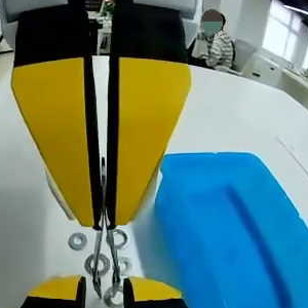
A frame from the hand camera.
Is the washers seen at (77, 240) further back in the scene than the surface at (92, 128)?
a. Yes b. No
a
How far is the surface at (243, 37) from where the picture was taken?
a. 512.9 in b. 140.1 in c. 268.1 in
b
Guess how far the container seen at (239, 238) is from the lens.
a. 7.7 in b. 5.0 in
a
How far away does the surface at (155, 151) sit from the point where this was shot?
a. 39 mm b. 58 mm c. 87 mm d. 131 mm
b
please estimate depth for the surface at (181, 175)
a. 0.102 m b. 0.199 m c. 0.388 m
b
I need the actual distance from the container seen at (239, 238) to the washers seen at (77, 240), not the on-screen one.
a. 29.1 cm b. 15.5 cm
b
